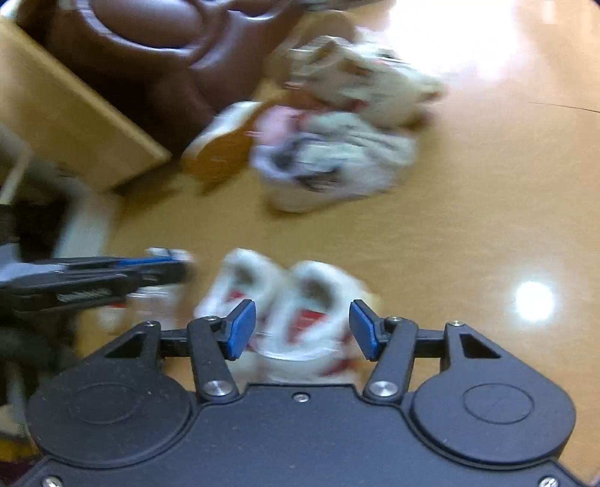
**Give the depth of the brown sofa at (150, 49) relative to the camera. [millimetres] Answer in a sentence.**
It's roughly 273 millimetres from the lens.

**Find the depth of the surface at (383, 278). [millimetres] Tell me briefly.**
Estimated at 243 millimetres.

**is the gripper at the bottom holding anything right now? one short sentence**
It doesn't look like it's gripping anything; the jaws are open with a pair of white shoes in view between and beyond them.

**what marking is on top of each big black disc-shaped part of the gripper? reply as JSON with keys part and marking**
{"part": "black disc-shaped gripper part", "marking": "oval outline"}

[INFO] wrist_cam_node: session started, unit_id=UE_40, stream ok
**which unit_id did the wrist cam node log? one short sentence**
The logged unit_id is UE_40.

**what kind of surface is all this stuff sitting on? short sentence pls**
It's sitting on a shiny, light tan-brown floor.

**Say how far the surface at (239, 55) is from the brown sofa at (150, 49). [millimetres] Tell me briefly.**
About 187 millimetres.

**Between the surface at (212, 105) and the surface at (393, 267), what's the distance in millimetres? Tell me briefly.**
roughly 360 millimetres

